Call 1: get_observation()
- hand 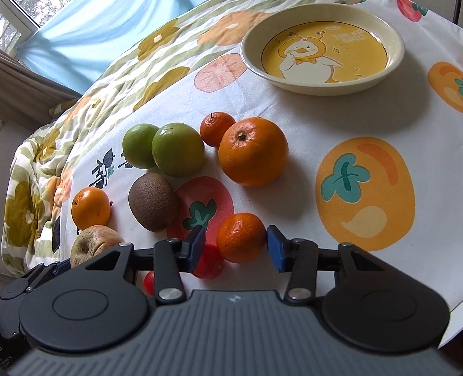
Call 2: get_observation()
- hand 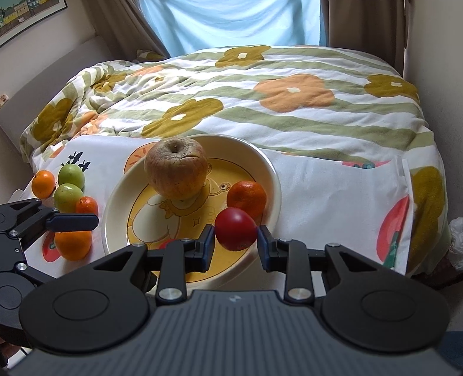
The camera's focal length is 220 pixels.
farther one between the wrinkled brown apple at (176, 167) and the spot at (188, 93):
the spot at (188, 93)
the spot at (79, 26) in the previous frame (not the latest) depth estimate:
87.6 cm
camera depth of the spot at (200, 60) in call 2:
107.2 cm
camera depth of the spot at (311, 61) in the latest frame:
79.9 cm
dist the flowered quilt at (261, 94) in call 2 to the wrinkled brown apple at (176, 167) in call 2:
60.5 cm
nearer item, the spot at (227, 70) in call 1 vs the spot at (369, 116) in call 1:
the spot at (369, 116) in call 1
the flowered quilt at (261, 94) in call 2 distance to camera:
70.8 cm
